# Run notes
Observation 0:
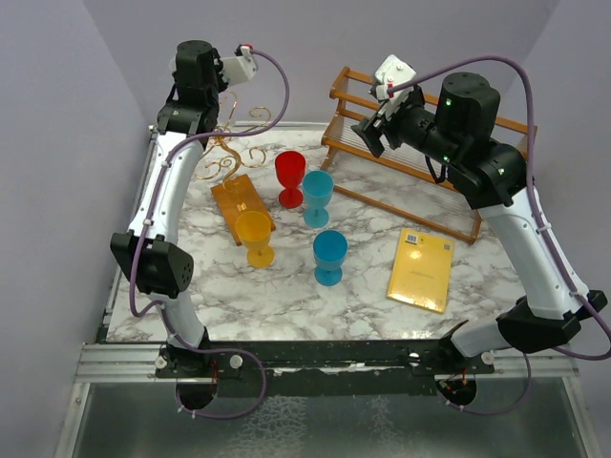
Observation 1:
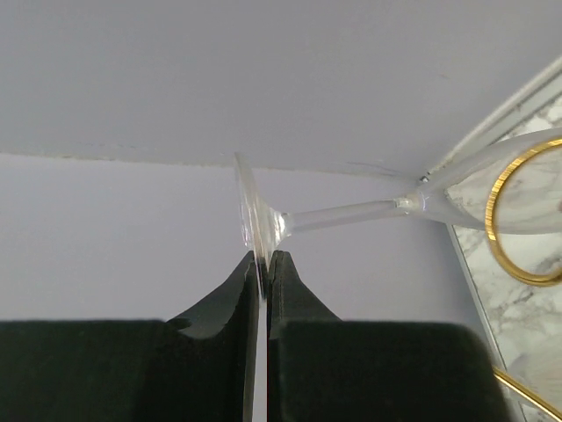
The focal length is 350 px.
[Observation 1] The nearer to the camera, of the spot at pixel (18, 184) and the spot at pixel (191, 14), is the spot at pixel (191, 14).
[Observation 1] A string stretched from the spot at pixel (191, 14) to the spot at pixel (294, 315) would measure 320 millimeters.
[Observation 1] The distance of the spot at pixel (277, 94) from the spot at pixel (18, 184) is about 327 millimeters.
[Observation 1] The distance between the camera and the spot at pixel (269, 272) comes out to 114 millimeters.
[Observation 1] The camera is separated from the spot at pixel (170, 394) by 35 millimeters.
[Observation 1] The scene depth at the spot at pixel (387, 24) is 349 millimeters.
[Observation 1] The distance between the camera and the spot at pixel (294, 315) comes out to 79 millimeters.
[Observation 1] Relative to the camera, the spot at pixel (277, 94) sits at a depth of 412 millimeters.
